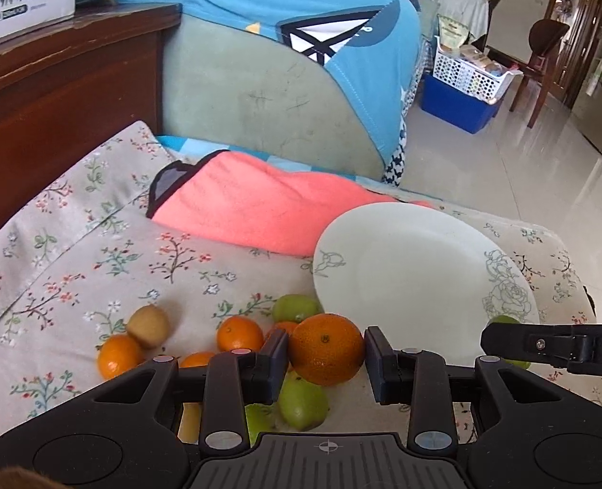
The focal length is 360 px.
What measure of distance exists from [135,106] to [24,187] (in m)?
0.184

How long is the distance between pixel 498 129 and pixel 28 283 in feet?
7.162

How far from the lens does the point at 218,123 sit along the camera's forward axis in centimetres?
45.7

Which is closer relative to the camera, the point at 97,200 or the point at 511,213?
the point at 97,200

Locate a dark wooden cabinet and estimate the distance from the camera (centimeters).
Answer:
(41, 86), 23.8 centimeters

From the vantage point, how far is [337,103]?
39.4cm

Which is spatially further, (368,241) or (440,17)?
(440,17)

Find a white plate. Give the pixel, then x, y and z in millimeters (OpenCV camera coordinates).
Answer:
(420, 273), at (105, 26, 301)

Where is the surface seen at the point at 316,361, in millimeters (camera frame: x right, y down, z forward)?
(6, 45, 132)

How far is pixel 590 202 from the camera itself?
138.5 centimetres

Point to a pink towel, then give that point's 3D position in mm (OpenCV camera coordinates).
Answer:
(253,206), at (-43, -33, 315)

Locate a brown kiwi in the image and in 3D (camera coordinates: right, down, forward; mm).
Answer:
(148, 326), at (-98, 52, 212)

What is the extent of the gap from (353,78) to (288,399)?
332 mm

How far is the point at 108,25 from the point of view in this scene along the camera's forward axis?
26.8 cm

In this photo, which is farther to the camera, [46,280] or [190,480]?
[46,280]

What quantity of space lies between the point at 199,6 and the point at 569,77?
497.3cm

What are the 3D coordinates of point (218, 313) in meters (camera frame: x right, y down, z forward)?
(-0.060, 0.049, 0.251)

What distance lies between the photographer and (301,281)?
288 mm

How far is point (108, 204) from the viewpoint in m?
0.318

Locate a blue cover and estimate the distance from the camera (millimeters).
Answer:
[281, 38], 361 millimeters

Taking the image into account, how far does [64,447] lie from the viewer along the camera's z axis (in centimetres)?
5.0

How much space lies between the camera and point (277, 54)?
0.377 metres
